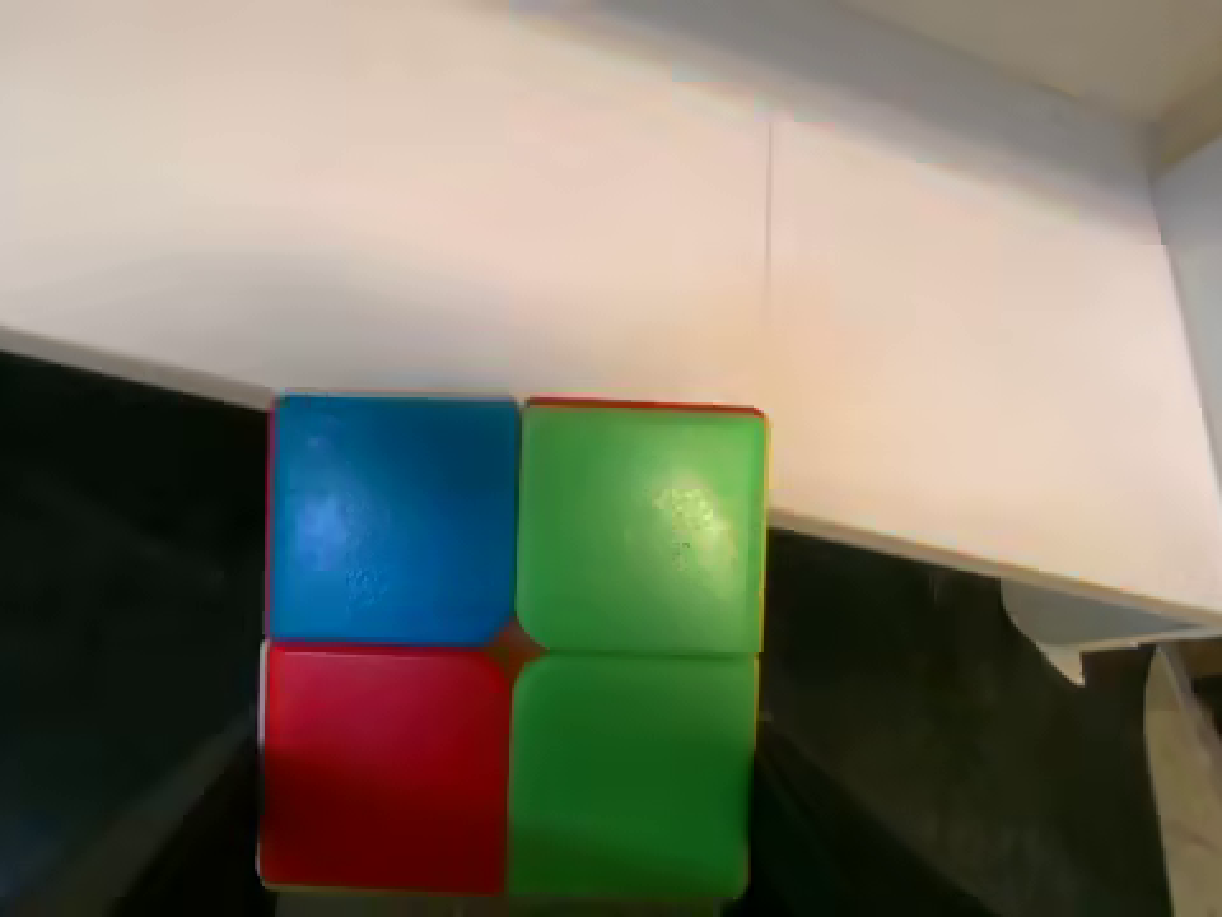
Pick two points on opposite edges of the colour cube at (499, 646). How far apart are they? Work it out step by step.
Physical span ~ 4.8 cm
Endpoints: (269, 638), (754, 656)
Span in pixels = sqrt((754 - 269)**2 + (656 - 638)**2) = 485 px
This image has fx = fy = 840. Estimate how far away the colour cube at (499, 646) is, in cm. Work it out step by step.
Depth = focal length * physical span / span in pixels = 840 * 4.8 / 485 = 8.3 cm
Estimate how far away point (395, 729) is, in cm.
8.2
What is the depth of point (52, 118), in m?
0.204
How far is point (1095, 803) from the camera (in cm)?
32.1
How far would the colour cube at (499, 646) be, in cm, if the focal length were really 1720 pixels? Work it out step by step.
Depth = focal length * physical span / span in pixels = 1720 * 4.8 / 485 = 17.0 cm
